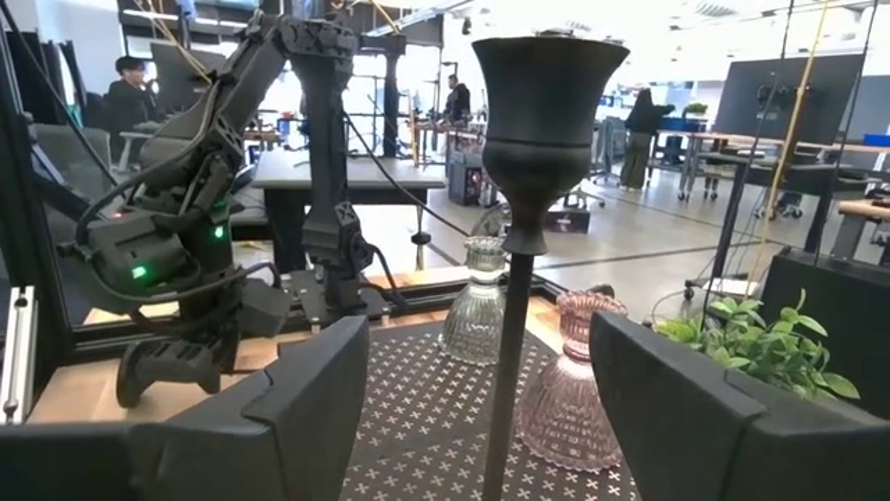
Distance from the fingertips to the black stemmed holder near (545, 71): 0.059 m.
